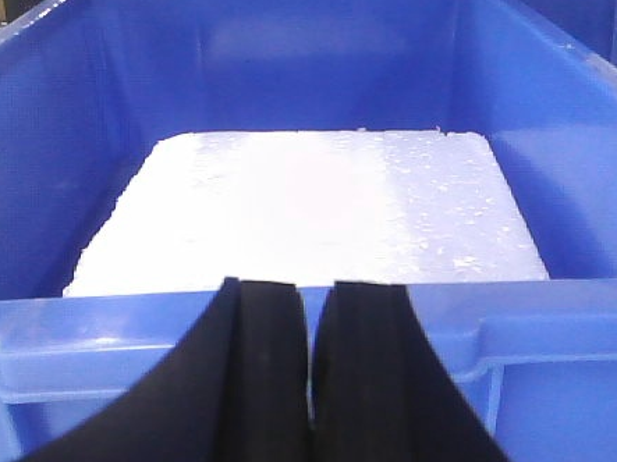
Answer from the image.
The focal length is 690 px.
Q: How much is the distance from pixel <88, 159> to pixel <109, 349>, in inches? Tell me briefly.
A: A straight line from pixel <88, 159> to pixel <109, 349> would be 15.6 inches long.
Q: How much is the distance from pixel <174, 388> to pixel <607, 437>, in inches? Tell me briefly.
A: A straight line from pixel <174, 388> to pixel <607, 437> would be 6.8 inches long.
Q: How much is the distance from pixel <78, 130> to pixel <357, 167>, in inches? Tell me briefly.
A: A straight line from pixel <78, 130> to pixel <357, 167> would be 8.8 inches long.
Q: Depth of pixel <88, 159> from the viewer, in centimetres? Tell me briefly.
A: Pixel <88, 159> sits 53.3 centimetres from the camera.
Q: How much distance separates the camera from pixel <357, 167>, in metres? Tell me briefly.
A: The camera is separated from pixel <357, 167> by 0.457 metres.
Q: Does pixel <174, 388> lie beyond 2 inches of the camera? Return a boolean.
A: true
